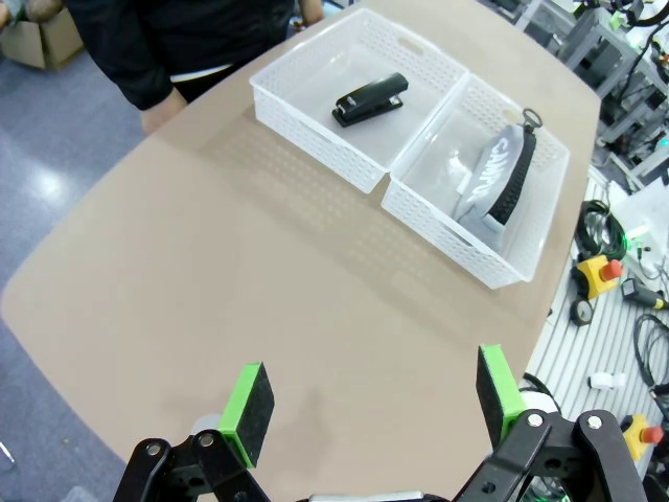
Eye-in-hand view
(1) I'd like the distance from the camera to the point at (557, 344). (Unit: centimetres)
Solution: About 64.0 cm
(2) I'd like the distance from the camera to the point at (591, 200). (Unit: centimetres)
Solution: About 76.8 cm
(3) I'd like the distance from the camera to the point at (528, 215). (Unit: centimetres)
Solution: About 52.9 cm
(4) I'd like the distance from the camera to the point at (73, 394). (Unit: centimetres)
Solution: About 32.7 cm
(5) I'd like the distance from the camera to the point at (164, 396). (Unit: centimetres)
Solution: About 35.4 cm
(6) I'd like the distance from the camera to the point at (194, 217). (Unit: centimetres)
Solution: About 43.5 cm
